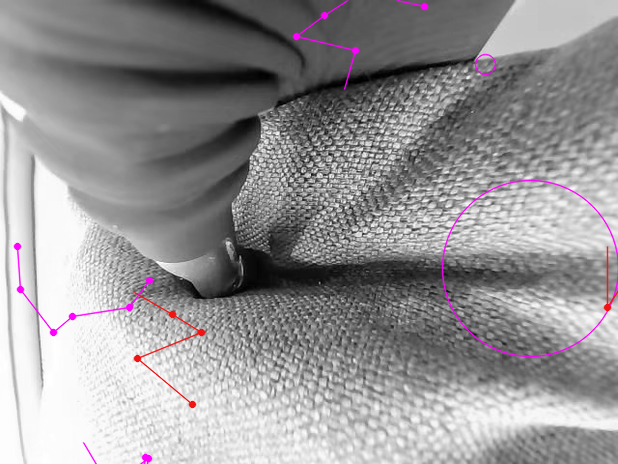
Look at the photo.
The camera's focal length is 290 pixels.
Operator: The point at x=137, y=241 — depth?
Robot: 5.6 centimetres
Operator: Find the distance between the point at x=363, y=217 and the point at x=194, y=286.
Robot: 5.0 centimetres
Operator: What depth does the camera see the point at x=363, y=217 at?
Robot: 7.1 centimetres
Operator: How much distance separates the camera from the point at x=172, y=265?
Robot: 7.2 centimetres
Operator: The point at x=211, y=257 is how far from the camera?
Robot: 7.0 centimetres
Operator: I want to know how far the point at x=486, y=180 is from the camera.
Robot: 6.3 centimetres
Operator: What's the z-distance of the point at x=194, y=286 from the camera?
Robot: 8.2 centimetres
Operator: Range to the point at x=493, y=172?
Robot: 6.2 centimetres
